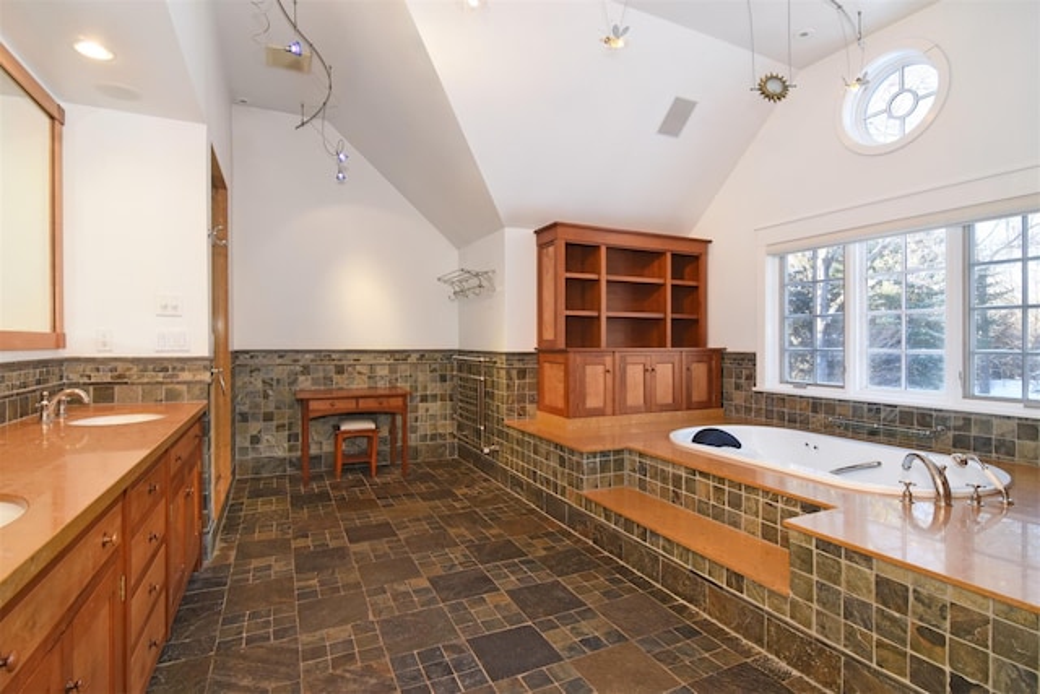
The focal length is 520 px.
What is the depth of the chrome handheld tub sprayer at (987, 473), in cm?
222.5
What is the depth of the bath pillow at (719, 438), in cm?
374.9
